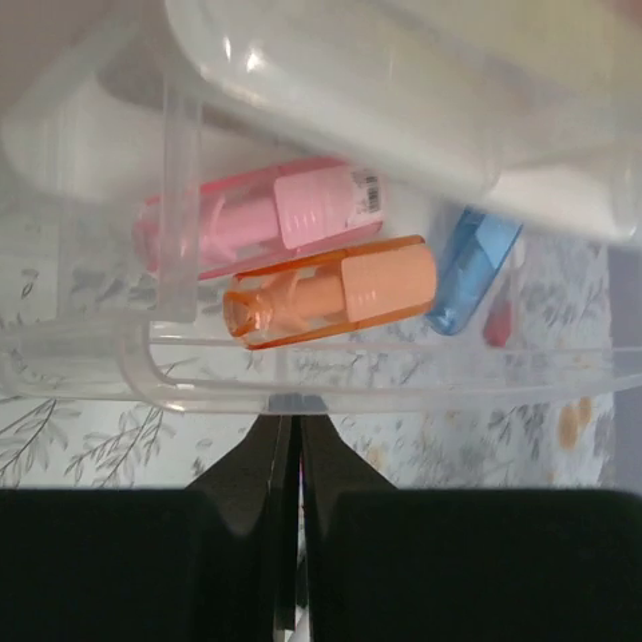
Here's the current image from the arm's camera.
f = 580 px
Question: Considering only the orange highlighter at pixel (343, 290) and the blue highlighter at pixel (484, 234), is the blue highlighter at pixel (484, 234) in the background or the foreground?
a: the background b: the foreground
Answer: a

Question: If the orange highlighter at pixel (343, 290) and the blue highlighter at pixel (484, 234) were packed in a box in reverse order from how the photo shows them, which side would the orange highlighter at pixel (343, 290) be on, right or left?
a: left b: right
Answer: b

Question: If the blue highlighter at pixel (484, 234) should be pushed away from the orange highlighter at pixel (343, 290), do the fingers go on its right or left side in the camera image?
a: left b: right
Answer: a

